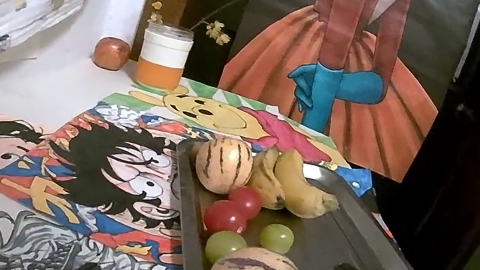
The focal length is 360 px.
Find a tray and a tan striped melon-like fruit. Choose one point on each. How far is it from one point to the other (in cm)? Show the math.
Tray: pixel (345, 236), depth ≈ 31.9 cm
Tan striped melon-like fruit: pixel (225, 160), depth ≈ 29.9 cm
Offset across the image ≈ 13.4 cm
Depth offset = 31.9 - 29.9 = 2.0 cm
Total distance = √(offset across the image² + depth offset²) = √(13.4² + 2.0²) = 13.5 cm
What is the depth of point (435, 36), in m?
0.755
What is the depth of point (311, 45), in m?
0.809
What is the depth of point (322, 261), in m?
0.274
